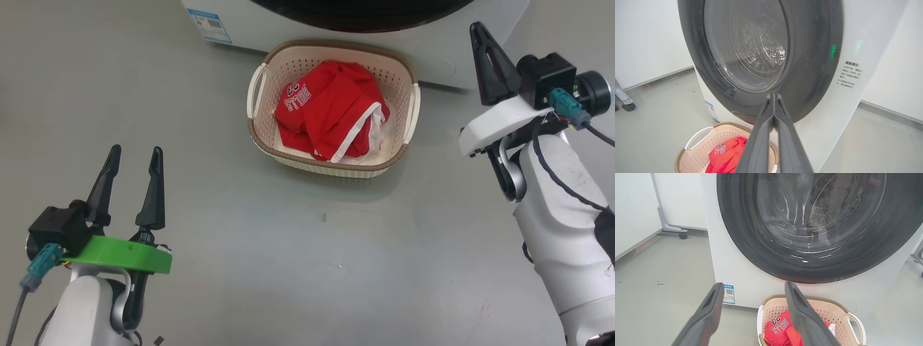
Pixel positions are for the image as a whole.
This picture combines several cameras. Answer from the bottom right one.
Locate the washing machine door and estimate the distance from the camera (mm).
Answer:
(739, 227), 420 mm

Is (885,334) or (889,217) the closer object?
(889,217)

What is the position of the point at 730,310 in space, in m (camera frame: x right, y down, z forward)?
(-0.147, 0.201, 0.582)

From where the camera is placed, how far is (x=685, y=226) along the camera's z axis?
1.05 metres

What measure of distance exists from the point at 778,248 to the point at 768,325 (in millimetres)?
240

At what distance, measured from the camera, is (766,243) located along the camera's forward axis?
45.5 centimetres

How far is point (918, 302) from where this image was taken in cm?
74.0

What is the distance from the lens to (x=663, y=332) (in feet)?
1.44

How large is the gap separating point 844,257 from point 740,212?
0.30m

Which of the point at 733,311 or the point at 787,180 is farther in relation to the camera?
the point at 733,311

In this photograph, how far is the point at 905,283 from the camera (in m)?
0.85

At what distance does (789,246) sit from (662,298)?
498 mm

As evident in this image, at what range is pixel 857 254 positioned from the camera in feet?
1.41

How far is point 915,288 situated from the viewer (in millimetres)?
824

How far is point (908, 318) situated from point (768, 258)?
2.117 ft

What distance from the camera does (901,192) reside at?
349 millimetres

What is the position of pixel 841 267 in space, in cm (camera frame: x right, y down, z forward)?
(19.8, 2.4, 44.8)
